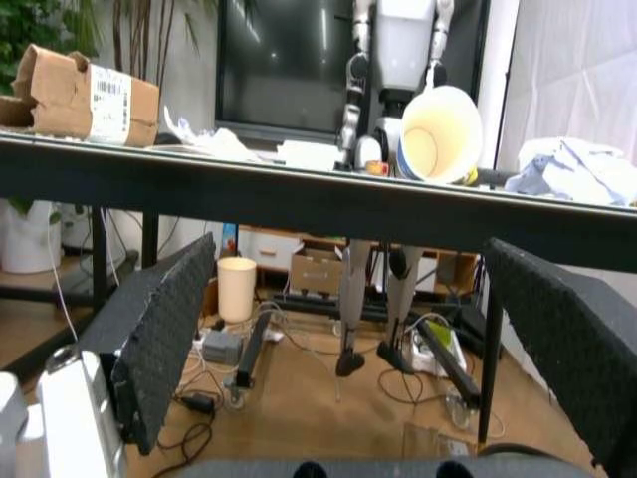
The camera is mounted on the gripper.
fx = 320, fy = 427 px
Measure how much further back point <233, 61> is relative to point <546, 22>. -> about 67 cm
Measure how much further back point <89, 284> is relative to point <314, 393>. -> about 48 cm
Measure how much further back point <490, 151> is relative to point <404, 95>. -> about 110 cm
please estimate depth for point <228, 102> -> about 252 cm
